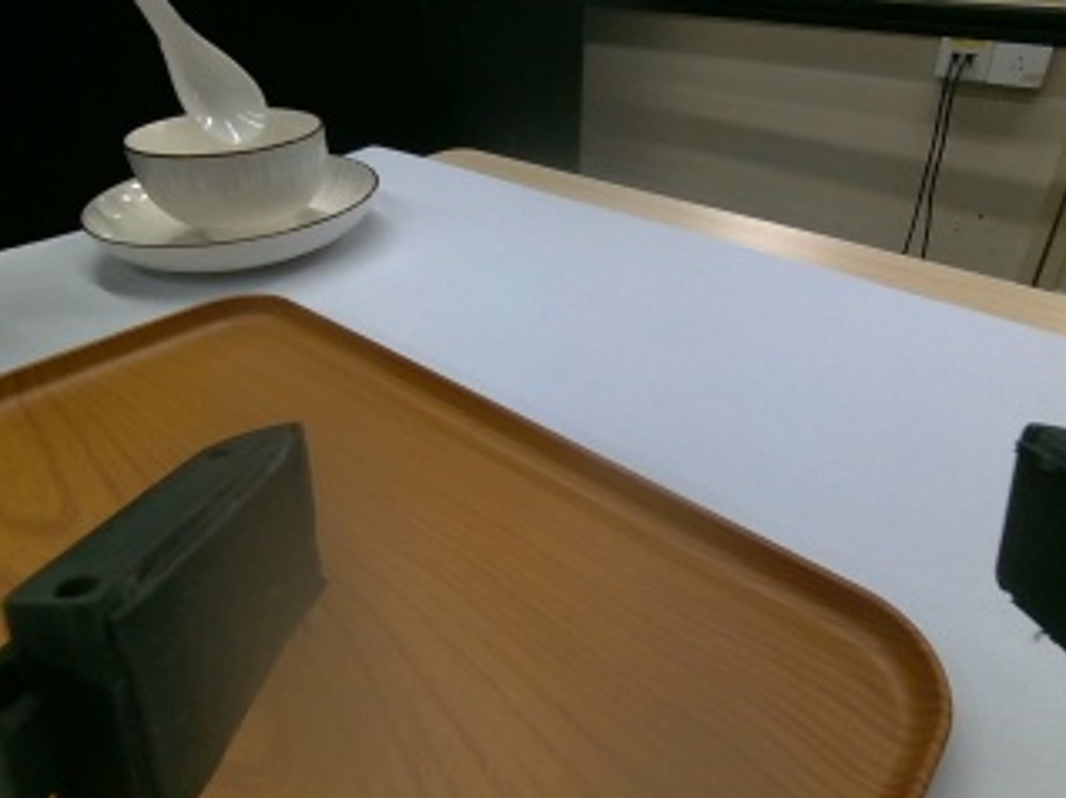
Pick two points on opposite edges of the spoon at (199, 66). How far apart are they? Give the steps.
True size ≈ 3.4 cm
Edges: (177, 89), (217, 48)
Size in pixels = √((217 - 177)² + (89 - 48)²) = 57 px
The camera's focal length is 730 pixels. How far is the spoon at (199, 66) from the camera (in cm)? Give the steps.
Depth = focal length × true size / size in pixels = 730 × 3.4 / 57 = 43.5 cm
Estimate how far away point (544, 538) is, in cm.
24.6
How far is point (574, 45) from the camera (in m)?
1.312
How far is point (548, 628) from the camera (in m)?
0.215
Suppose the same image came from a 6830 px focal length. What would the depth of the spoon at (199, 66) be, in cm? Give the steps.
Depth = focal length × true size / size in pixels = 6830 × 3.4 / 57 = 407.4 cm
